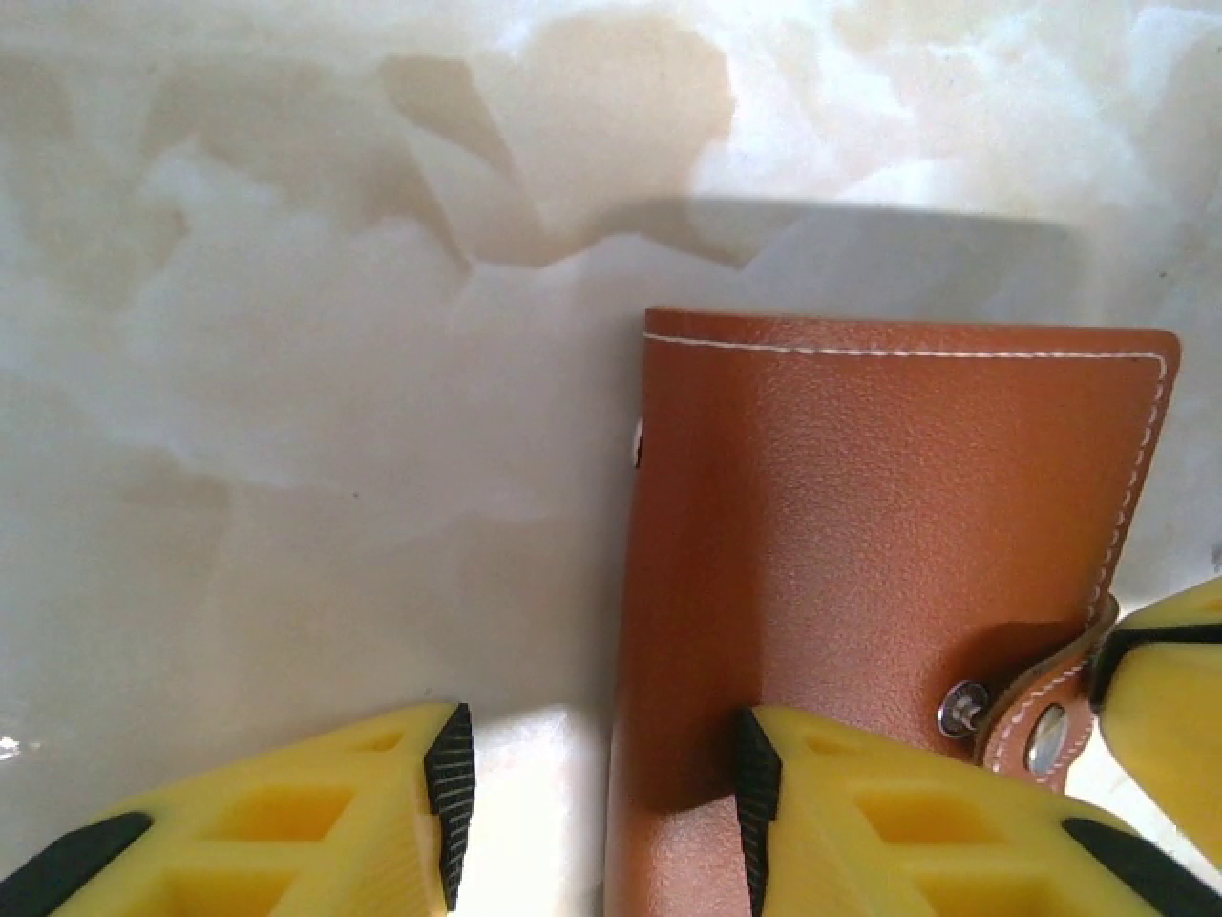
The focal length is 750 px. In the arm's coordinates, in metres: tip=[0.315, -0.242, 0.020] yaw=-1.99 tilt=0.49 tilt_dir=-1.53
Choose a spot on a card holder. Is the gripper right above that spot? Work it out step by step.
Card holder: pixel (879, 537)
Spot straight below the gripper: (604, 739)
Gap right in the picture ≈ 0.032 m
Gap up in the picture ≈ 0.025 m
Picture right, in the arm's axes = (cos(yaw), sin(yaw)) = (cos(-1.99), sin(-1.99)) = (-0.407, -0.913)
Picture up, in the arm's axes = (-sin(yaw), cos(yaw)) = (0.913, -0.407)
Move = gap right × picture right + gap up × picture up = 0.032 × (-0.407, -0.913) + 0.025 × (0.913, -0.407) = (0.010, -0.039) m
Target = tip + move = (0.315, -0.242) + (0.010, -0.039) = (0.325, -0.281) m
Length of the move = √(0.010² + (-0.039)²) = 0.040 m
Lined up (within 0.02 m)? 0.040 ≥ 0.02, so no
